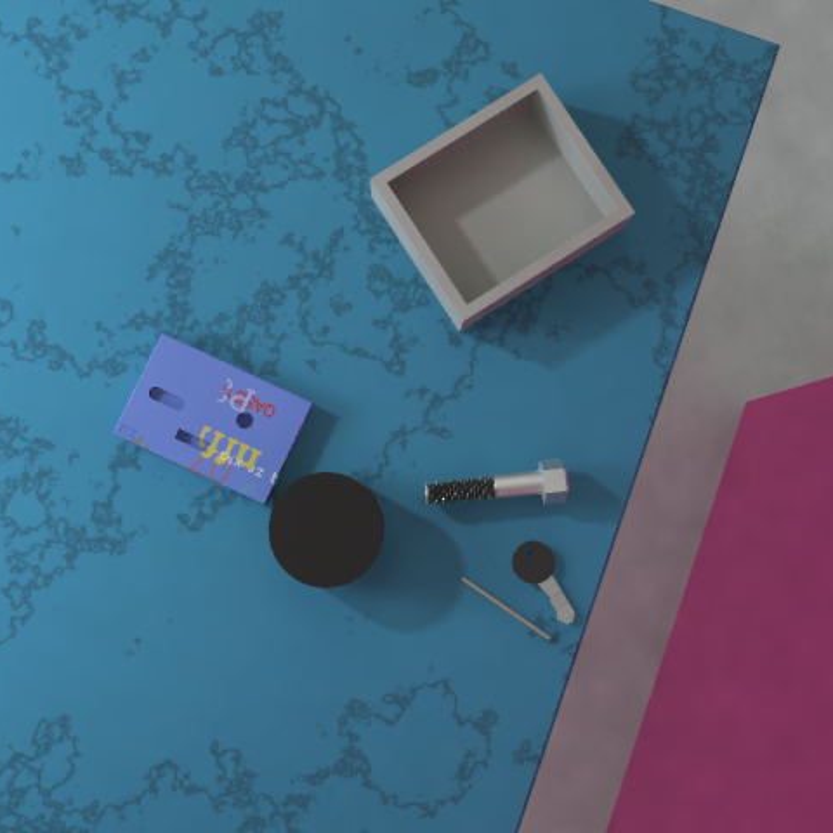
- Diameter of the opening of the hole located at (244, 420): 0.8 cm
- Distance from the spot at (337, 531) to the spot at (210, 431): 8.1 cm
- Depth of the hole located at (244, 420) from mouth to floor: 0.6 cm
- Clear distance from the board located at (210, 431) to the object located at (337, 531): 0.6 cm
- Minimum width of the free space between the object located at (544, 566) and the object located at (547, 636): 0.8 cm
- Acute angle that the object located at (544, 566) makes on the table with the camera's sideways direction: 50°
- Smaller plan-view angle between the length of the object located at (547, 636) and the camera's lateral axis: 34°
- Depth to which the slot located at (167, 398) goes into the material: 0.4 cm
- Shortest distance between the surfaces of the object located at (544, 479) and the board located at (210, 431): 6.6 cm
